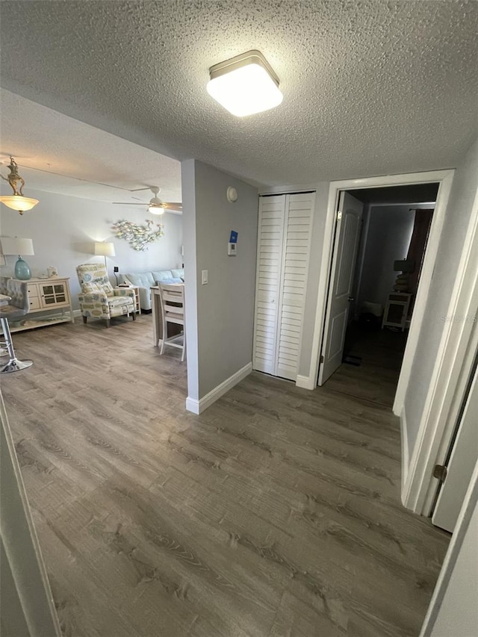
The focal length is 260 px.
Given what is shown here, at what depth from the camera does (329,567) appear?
1.25 meters

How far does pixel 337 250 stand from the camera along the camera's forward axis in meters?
2.52

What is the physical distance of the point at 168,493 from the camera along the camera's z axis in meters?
1.60

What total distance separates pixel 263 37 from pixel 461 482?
83.0 inches

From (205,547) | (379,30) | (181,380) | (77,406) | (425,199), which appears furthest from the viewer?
(425,199)

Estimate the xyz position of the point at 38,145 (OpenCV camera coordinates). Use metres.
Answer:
(-1.85, -1.59, 2.37)

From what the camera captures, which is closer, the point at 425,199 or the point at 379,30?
the point at 379,30

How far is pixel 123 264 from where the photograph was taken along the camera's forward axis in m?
5.88

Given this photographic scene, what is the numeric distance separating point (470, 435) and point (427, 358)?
545 millimetres

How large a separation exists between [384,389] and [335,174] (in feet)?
7.36

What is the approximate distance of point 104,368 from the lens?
3.16 meters

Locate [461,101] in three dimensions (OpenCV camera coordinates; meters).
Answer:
(0.94, -0.92, 1.09)

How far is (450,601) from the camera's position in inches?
28.5

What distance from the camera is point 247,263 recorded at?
2762mm

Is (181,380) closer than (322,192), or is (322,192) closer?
(322,192)

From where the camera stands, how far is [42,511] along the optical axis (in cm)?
147

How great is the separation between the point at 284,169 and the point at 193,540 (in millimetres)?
2544

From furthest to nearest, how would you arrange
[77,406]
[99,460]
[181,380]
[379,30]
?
[181,380] → [77,406] → [99,460] → [379,30]

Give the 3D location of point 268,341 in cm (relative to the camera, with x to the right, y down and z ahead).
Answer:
(35, 27, 306)

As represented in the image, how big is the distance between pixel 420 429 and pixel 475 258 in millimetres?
995

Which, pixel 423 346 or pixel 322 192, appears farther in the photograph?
pixel 322 192

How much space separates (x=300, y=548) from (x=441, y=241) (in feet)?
7.43

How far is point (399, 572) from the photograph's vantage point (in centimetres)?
124
